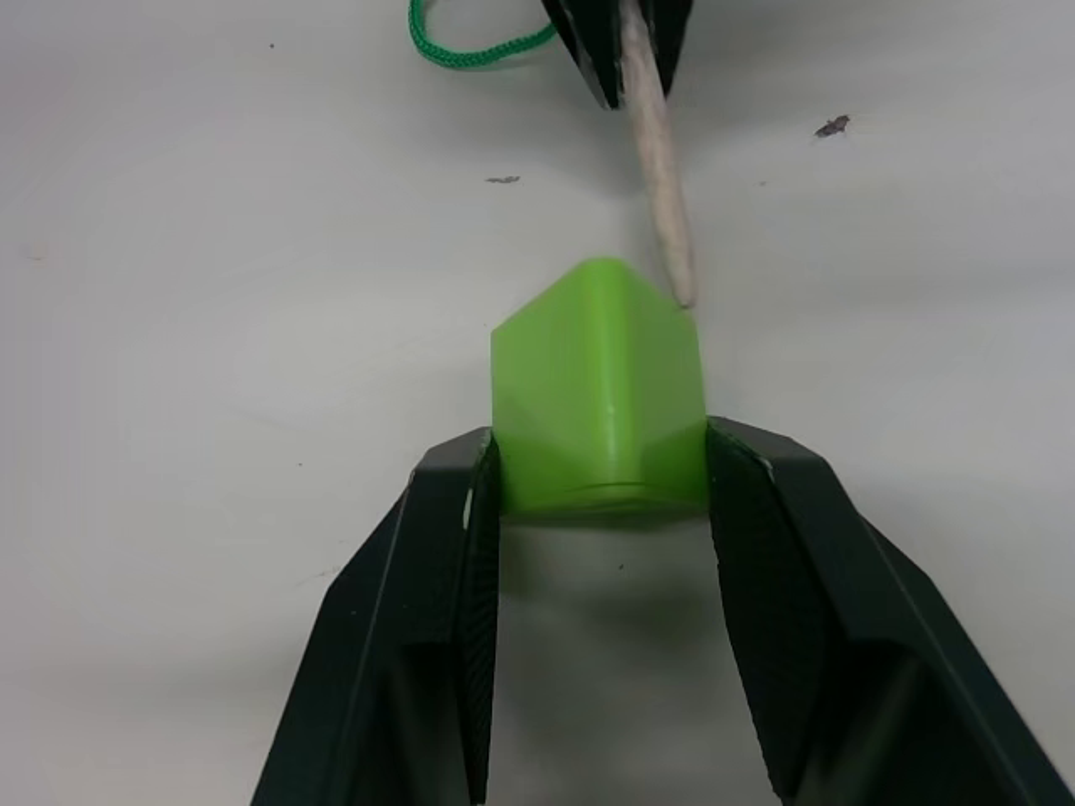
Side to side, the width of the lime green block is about 3.0 cm.
